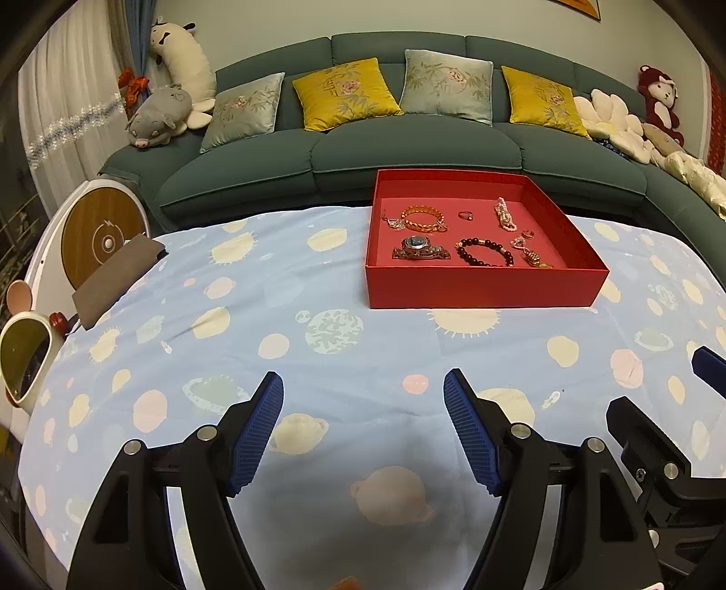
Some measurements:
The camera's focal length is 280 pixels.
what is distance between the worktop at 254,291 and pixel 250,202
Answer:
79.0 cm.
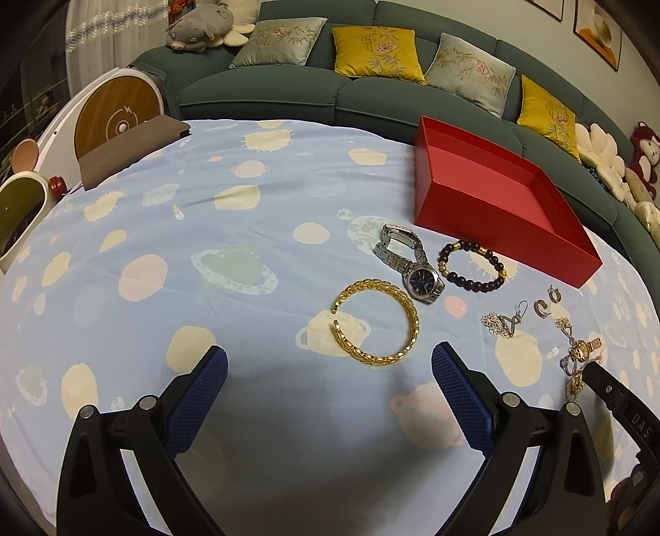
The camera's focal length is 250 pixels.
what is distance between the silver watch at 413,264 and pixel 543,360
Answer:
14.3 cm.
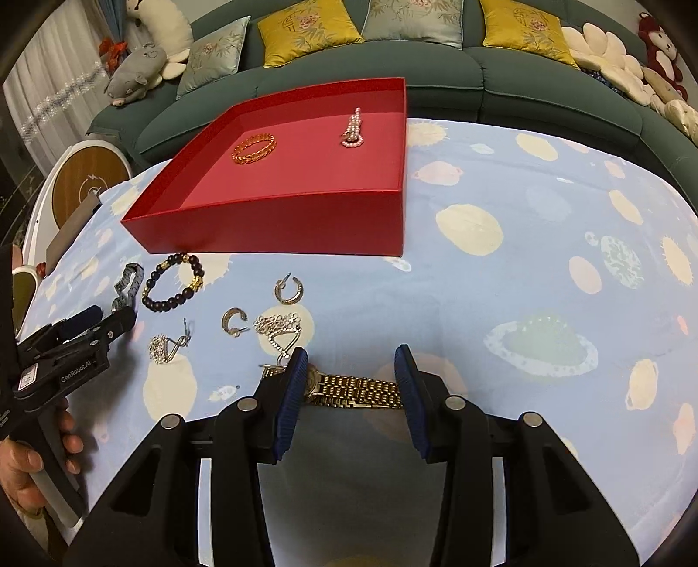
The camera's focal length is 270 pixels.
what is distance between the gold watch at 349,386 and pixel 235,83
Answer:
110.0 cm.
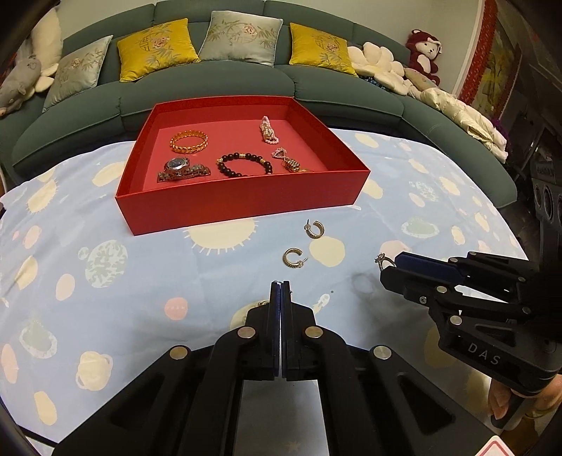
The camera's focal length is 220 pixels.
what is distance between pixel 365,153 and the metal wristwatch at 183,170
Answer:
29.3 cm.
